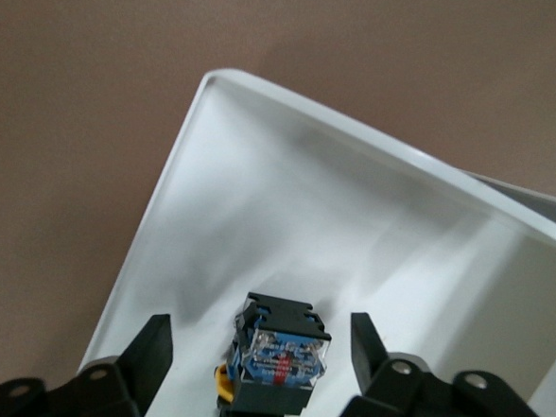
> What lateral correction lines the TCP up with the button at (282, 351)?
Should be 1.0 cm to the right.
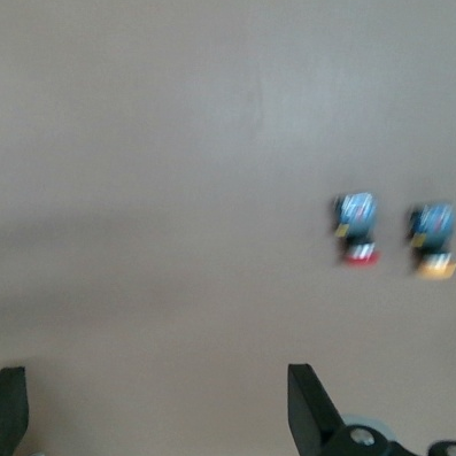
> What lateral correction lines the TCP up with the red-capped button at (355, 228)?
Should be 20.1 cm to the right.
